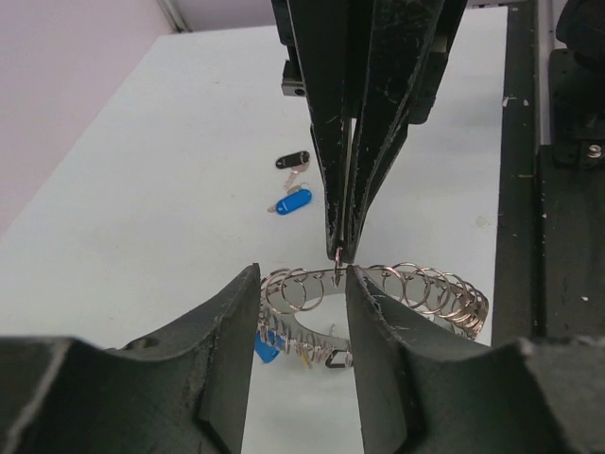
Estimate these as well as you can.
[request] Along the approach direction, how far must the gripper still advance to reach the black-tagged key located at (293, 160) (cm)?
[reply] 30.9
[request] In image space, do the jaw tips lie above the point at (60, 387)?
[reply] yes
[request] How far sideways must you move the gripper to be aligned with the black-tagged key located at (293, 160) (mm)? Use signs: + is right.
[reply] -13
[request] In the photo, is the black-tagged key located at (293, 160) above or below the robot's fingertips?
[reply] above
